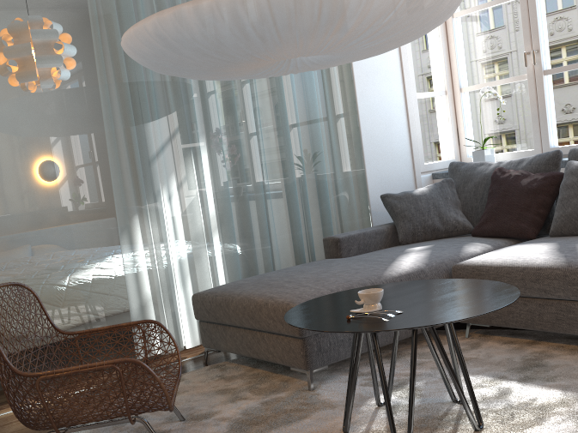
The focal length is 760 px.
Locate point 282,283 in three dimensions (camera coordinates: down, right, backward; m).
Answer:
(0.34, -0.04, -3.82)

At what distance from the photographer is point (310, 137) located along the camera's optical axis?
4875 millimetres

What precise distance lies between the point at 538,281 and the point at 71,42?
2604mm

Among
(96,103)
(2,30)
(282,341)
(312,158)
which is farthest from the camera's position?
(312,158)

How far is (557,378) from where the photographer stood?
10.2ft

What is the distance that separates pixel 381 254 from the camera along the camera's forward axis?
14.3 ft

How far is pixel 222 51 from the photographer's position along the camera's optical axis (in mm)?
2916

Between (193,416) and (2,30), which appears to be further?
(2,30)

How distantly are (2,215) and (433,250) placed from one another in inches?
89.6

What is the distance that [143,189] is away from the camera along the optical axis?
417cm

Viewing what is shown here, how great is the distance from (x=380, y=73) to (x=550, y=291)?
7.55ft

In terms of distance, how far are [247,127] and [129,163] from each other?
2.67ft

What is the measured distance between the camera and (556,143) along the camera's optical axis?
38834mm

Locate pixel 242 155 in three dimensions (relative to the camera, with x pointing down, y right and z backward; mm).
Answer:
(-363, -279, -4563)

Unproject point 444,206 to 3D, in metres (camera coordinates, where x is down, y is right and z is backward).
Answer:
(-0.06, 0.96, -4.74)

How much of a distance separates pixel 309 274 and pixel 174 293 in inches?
32.8

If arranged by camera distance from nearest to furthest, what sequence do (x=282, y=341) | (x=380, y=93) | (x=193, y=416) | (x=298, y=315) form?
(x=298, y=315) < (x=193, y=416) < (x=282, y=341) < (x=380, y=93)

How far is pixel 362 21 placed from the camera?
284 centimetres

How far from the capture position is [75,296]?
3.92 m

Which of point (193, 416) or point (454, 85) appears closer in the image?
point (193, 416)

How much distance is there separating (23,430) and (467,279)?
2.08 m

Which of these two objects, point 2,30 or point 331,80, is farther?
point 331,80

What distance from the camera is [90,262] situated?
397 cm
